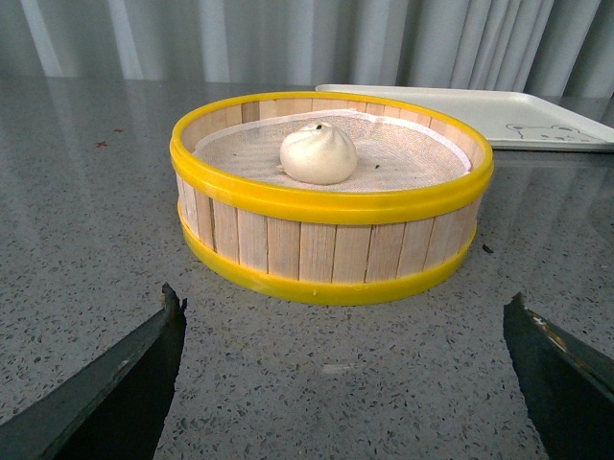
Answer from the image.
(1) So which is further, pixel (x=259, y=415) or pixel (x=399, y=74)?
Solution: pixel (x=399, y=74)
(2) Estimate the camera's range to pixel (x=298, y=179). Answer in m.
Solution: 0.282
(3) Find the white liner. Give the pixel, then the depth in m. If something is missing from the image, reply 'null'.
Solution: (x=413, y=158), 0.327 meters
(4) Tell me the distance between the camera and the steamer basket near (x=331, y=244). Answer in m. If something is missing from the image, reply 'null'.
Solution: 0.191
